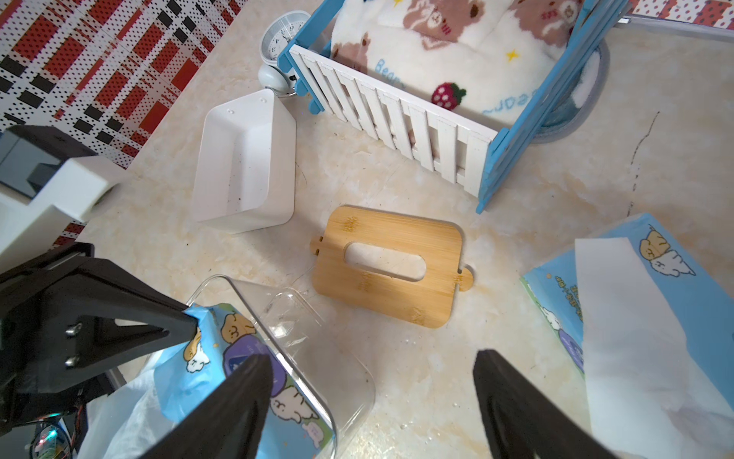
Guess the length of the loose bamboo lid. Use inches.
7.9 inches

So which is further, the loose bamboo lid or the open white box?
The open white box

